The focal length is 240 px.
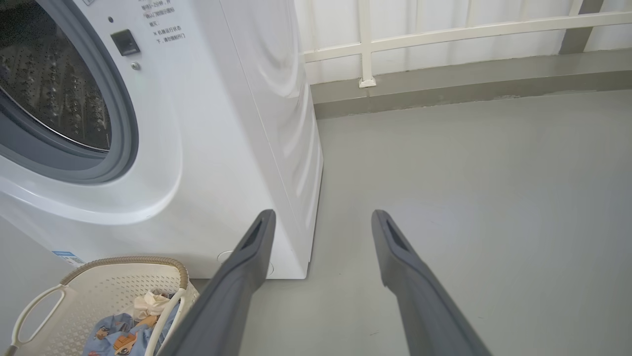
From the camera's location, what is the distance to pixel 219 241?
0.41 meters

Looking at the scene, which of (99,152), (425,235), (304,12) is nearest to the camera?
(99,152)

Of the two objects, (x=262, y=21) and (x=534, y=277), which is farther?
(x=534, y=277)

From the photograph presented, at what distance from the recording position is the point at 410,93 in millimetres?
942

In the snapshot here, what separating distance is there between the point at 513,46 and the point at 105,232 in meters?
1.46

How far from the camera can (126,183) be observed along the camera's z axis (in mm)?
365

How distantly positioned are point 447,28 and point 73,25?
1.08 meters

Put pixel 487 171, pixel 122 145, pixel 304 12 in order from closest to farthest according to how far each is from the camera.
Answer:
pixel 122 145, pixel 487 171, pixel 304 12

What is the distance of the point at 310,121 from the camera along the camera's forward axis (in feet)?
1.99

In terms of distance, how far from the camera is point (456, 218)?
1.767ft

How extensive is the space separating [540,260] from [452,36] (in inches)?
32.07

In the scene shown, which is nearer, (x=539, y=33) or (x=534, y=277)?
(x=534, y=277)

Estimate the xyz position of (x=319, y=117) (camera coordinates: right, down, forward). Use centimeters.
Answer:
(2.5, -24.8, 103.3)

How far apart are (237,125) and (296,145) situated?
0.20 meters

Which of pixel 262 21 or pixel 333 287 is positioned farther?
pixel 333 287

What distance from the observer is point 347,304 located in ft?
1.45

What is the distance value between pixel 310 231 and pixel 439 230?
0.898 feet

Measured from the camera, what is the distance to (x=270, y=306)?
465mm

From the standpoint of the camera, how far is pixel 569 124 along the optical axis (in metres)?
0.71

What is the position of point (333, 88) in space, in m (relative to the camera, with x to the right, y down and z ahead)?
(0.088, -0.385, 1.067)

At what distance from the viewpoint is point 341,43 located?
97.0 centimetres

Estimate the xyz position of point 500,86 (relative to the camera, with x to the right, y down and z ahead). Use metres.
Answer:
(0.689, -0.334, 0.883)

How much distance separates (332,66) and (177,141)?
2.958 feet
